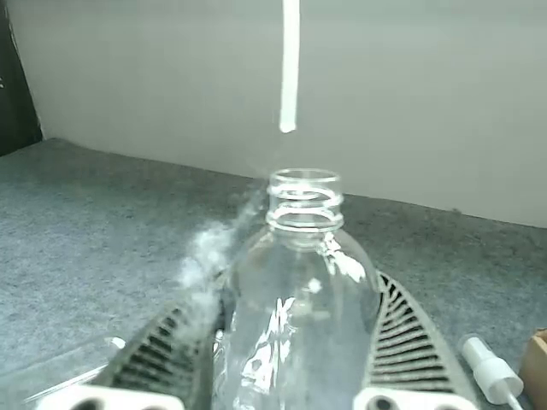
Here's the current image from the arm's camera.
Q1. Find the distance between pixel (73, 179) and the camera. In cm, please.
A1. That's 55.3 centimetres.

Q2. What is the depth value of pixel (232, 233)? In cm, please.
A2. 41.8 centimetres from the camera.

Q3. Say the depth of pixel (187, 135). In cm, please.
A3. Maybe 57.2 centimetres.

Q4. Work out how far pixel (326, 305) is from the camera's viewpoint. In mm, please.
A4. Roughly 91 millimetres from the viewpoint.

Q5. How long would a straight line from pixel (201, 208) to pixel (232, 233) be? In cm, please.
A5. The distance is about 7.3 centimetres.

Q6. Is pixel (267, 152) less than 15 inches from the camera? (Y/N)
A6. N

